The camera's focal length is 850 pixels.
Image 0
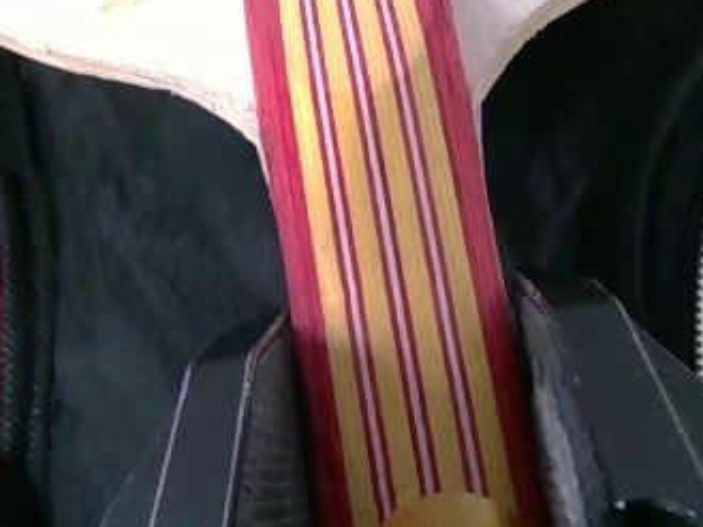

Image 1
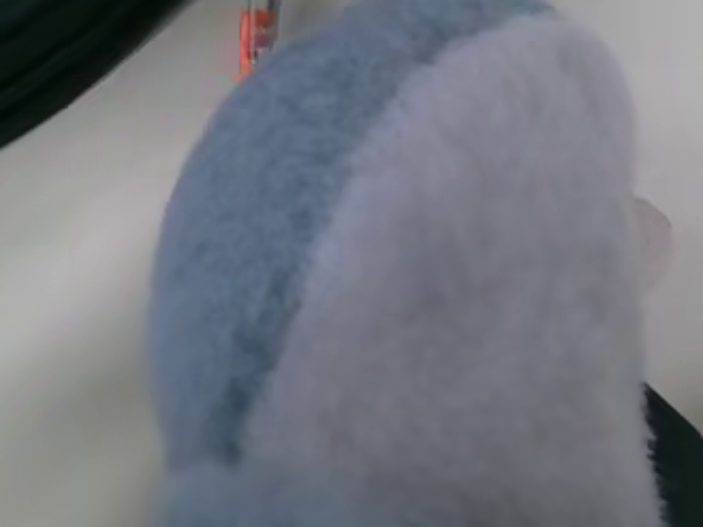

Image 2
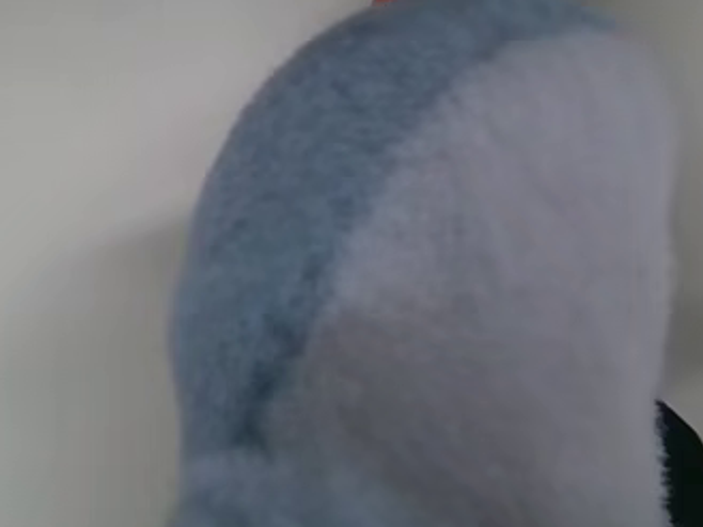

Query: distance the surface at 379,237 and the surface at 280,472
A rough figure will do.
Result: 21 mm
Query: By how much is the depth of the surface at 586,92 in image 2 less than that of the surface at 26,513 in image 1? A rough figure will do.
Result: 35 mm
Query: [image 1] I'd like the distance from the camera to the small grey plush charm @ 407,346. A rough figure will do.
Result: 64 mm
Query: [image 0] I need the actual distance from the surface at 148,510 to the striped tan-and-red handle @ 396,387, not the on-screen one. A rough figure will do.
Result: 30 mm
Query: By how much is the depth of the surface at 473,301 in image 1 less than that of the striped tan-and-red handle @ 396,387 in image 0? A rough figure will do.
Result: 22 mm
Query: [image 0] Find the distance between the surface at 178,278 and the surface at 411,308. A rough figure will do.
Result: 64 mm
